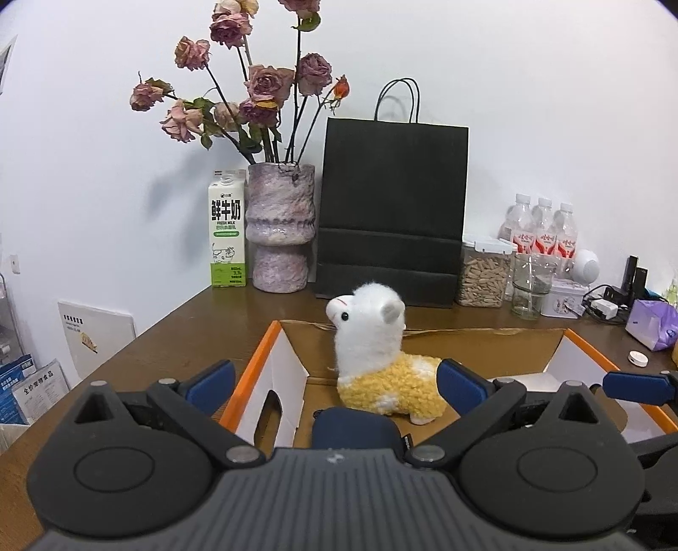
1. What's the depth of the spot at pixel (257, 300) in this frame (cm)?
55.5
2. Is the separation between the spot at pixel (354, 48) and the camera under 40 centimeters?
Nope.
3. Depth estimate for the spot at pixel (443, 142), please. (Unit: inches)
19.0
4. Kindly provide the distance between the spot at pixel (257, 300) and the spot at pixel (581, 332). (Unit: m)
0.604
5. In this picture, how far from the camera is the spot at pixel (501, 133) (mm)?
557
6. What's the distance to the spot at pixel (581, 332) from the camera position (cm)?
45.0
